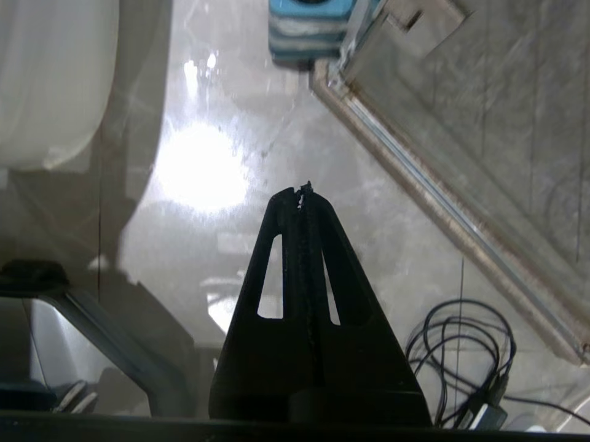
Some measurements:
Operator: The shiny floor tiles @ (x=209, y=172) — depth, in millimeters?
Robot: 607 mm
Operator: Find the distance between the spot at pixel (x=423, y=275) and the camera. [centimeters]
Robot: 63.5 cm
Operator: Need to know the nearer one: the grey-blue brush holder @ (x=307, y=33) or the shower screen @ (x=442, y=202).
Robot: the grey-blue brush holder
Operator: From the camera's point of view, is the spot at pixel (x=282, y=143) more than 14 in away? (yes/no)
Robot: yes
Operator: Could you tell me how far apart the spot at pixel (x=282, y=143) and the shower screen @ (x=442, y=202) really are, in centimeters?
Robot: 25.7 cm
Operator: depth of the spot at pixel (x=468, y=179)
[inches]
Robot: 23.5 in
